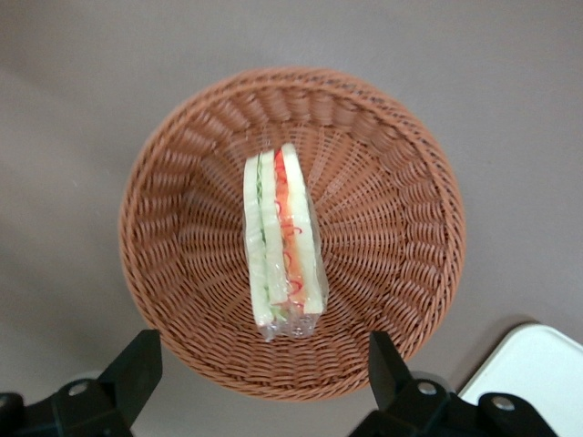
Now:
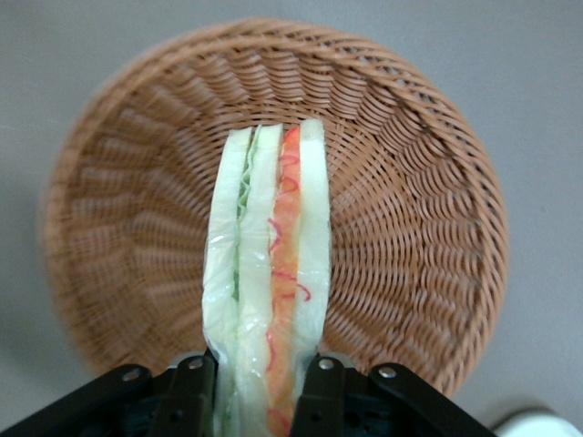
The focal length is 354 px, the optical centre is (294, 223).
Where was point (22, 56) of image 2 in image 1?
[77, 129]
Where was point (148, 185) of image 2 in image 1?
[186, 204]
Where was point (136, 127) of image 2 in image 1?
[173, 162]
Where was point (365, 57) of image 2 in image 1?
[328, 81]
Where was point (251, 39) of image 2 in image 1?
[247, 86]
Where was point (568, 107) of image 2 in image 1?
[488, 84]
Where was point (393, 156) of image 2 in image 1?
[366, 145]
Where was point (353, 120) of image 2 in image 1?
[330, 125]
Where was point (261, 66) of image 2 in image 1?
[256, 101]
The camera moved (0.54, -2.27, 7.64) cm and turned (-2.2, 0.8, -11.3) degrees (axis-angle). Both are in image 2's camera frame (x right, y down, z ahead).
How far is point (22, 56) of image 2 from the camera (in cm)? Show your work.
In image 1: (77, 129)
Lens distortion: small
With the camera's turn undone = (77, 129) rotated by (2.2, -0.8, 11.3) degrees = (92, 71)
Shift in x = 92 - 22 = 70 px
Pixels from centre = 92 - 294 = -202 px
Depth = (focal length * move right - pixels from centre * move ahead) / shift = (354 * 0.54 - (-202) * 7.64) / 70 = (191.16 - (-1543.28)) / 70 = 1734.44 / 70 = 24.8 cm
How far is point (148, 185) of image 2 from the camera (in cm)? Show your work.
In image 1: (186, 204)
Lens distortion: small
With the camera's turn undone = (186, 204) rotated by (2.2, -0.8, 11.3) degrees = (187, 169)
Shift in x = 187 - 148 = 39 px
Pixels from centre = 187 - 294 = -107 px
Depth = (focal length * move right - pixels from centre * move ahead) / shift = (354 * 0.54 - (-107) * 7.64) / 39 = (191.16 - (-817.48)) / 39 = 1008.64 / 39 = 25.9 cm
